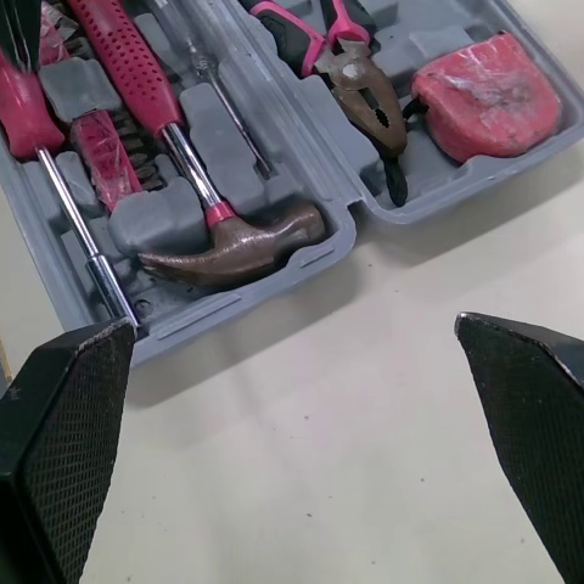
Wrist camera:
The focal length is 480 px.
How about the squarish red tape measure at (486,97), does it exceed 10 cm across? (yes/no) -> No.
I want to know how far the open grey plastic tool case at (157,222) is from the pink-handled pliers at (351,73). Use centimeters. -> 11.1 cm.
